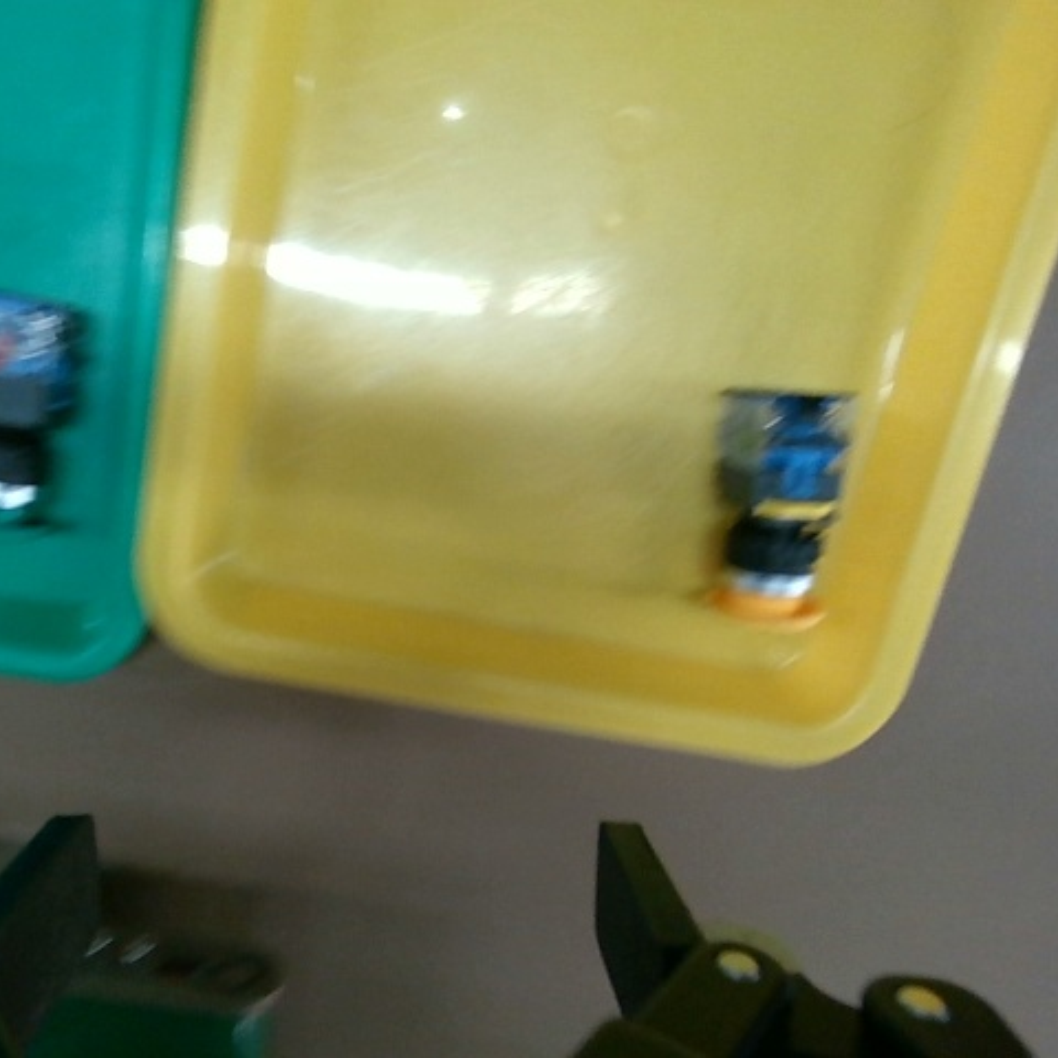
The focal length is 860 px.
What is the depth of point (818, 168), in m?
0.28
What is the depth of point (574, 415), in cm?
29.6
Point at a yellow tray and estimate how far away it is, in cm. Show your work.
Pixel: (497, 236)
Endpoints: (180, 282), (1006, 390)
Size in pixels = sqrt((1006 - 180)^2 + (390 - 282)^2) = 833 px
Actual size ≈ 26.4 cm
Distance = focal length * actual size / size in pixels = 860 * 26.4 / 833 = 27.3 cm
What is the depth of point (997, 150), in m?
0.27
